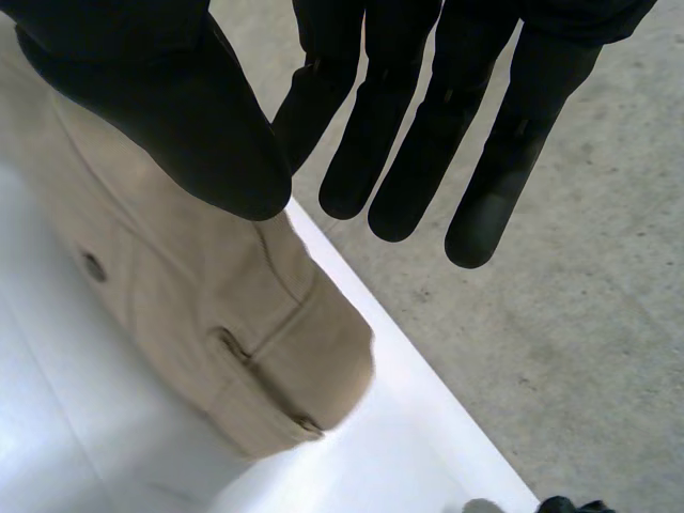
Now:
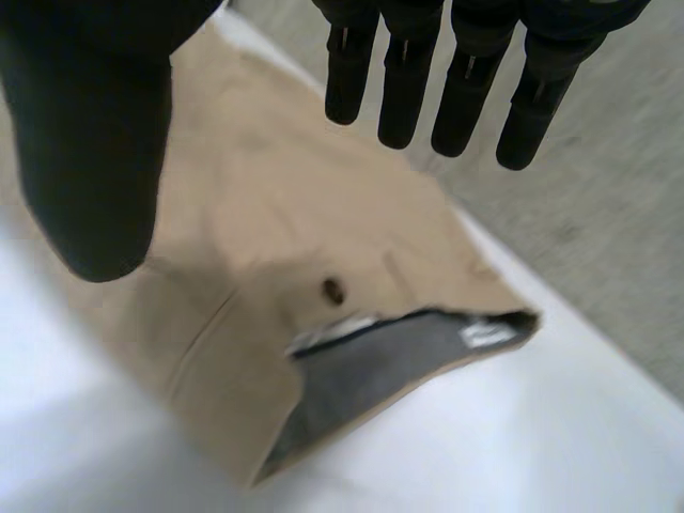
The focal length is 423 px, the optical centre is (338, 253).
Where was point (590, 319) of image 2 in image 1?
[433, 365]
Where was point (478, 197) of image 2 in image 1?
[362, 255]
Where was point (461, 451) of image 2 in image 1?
[276, 474]
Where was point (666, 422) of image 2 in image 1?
[464, 451]
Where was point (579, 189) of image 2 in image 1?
[436, 263]
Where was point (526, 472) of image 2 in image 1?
[323, 489]
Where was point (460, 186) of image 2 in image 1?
[349, 244]
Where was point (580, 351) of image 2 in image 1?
[412, 394]
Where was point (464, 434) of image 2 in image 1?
[282, 462]
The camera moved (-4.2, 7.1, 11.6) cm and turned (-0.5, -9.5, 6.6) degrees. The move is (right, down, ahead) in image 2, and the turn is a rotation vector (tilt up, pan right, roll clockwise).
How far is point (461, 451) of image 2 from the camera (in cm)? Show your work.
In image 1: (276, 474)
Lens distortion: small
Corrected for the turn = (276, 474) rotated by (0.5, 9.5, -6.6) degrees = (372, 470)
Shift in x = 372 - 461 = -89 px
Pixels from centre = 372 - 338 = 34 px
Depth = (focal length × move right - pixels from centre × move ahead) / shift = (423 × (-4.2) - 34 × 11.6) / (-89) = (-1776.6 - 394.4) / (-89) = -2171 / (-89) = 24.4 cm
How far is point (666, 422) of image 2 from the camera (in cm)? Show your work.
In image 1: (464, 451)
Lens distortion: small
Corrected for the turn = (464, 451) rotated by (0.5, 9.5, -6.6) degrees = (568, 439)
Shift in x = 568 - 666 = -98 px
Pixels from centre = 568 - 338 = 230 px
Depth = (focal length × move right - pixels from centre × move ahead) / shift = (423 × (-4.2) - 230 × 11.6) / (-98) = (-1776.6 - 2668) / (-98) = -4444.6 / (-98) = 45.4 cm
